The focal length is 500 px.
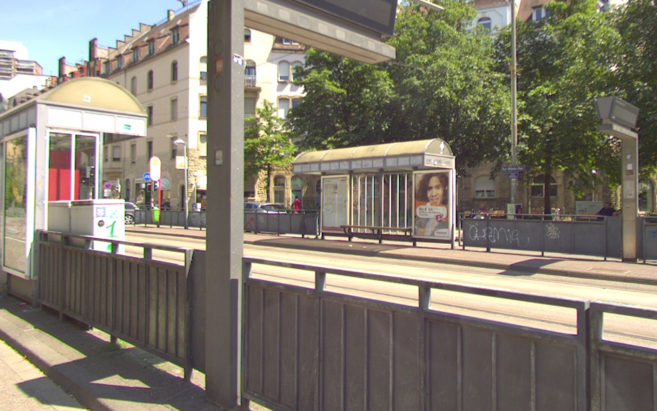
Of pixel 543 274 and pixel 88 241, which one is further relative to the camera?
pixel 543 274

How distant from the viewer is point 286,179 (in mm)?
46022

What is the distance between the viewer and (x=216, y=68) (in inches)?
131

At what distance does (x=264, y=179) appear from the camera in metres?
45.9

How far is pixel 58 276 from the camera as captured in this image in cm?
580

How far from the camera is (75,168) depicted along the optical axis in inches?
277

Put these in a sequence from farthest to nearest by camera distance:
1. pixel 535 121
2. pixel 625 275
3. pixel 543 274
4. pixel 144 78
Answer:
pixel 144 78 > pixel 535 121 > pixel 543 274 > pixel 625 275

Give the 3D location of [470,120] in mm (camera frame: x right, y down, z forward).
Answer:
(7303, -4235, 24913)

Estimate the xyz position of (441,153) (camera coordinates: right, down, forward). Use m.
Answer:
(2.93, -1.31, 12.69)

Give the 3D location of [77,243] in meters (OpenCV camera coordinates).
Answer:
(-2.67, 0.39, 5.58)

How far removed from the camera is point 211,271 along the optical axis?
10.6m

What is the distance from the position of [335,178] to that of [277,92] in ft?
103

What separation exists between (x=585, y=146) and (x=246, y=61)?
23730 mm

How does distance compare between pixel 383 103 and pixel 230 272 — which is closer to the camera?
pixel 230 272

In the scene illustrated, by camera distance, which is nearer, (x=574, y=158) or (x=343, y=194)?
(x=343, y=194)

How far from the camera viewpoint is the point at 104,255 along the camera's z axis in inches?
188

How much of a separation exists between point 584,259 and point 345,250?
5930 millimetres

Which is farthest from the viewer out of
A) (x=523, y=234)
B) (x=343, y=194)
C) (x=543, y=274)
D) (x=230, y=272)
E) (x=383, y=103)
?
(x=383, y=103)

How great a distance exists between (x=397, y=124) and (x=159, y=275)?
63.8 ft

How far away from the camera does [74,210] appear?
571 cm

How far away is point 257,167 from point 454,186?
94.6ft

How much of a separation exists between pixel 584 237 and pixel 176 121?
41.4 m

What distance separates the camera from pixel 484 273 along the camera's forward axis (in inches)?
394
